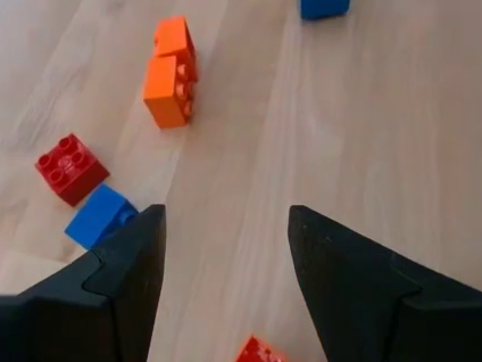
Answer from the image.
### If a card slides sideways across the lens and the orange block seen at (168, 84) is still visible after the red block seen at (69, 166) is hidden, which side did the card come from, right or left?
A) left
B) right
A

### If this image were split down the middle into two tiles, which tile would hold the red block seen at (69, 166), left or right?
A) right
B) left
B

